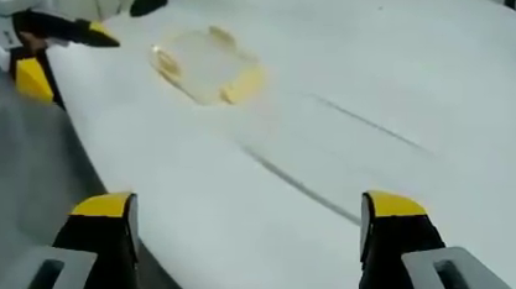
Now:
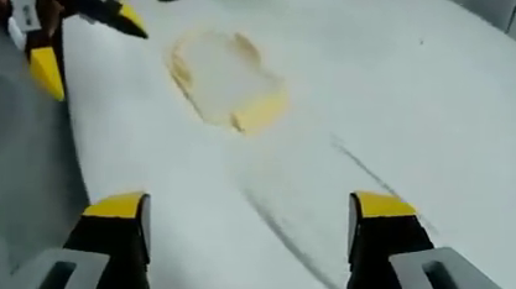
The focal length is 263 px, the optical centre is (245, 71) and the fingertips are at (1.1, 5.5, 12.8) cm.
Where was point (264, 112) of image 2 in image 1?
[249, 86]
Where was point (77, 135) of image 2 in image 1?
[80, 133]
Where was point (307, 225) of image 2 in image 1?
[307, 166]
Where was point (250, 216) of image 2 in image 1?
[251, 166]
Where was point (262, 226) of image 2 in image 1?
[263, 171]
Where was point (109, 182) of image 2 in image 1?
[119, 167]
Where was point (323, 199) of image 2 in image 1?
[317, 144]
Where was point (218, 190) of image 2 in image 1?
[220, 153]
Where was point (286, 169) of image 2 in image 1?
[277, 126]
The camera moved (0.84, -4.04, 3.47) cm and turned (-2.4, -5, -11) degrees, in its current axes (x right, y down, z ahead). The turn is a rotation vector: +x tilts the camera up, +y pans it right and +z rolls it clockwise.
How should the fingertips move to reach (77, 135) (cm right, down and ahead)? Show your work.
Match in image 1: (80, 133)
Lens distortion: too large to triangulate
Depth ≈ 24.6 cm
Right of the camera ≈ -19.0 cm
Down from the camera ≈ 7.2 cm
From the fingertips = (right, down, depth) - fingertips = (-19.0, 7.2, 24.6) - (1.1, 5.5, 12.8) = (-20.1, 1.7, 11.8) cm
Between the fingers? no
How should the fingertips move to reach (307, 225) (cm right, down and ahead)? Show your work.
Match in image 1: (307, 166)
Lens distortion: too large to triangulate
Depth ≈ 18.9 cm
Right of the camera ≈ 5.2 cm
Down from the camera ≈ 13.0 cm
From the fingertips = (right, down, depth) - fingertips = (5.2, 13.0, 18.9) - (1.1, 5.5, 12.8) = (4.1, 7.5, 6.1) cm
Between the fingers? no
